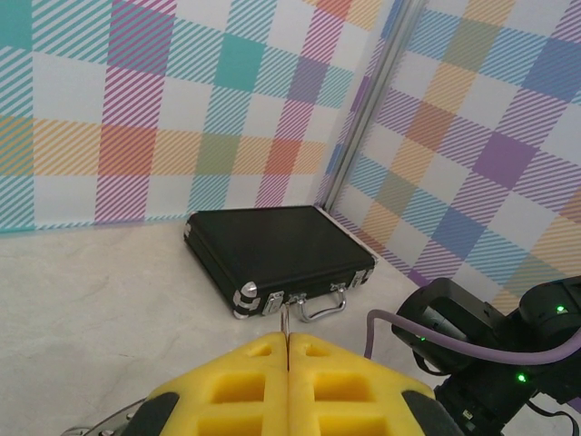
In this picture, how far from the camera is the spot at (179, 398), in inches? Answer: 2.5 in
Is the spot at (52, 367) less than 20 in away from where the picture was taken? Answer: Yes
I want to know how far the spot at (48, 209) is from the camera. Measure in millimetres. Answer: 561 mm
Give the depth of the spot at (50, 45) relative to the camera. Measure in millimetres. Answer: 457 mm
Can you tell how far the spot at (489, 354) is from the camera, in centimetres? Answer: 26.5 cm
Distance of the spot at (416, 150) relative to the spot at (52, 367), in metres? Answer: 0.788 m
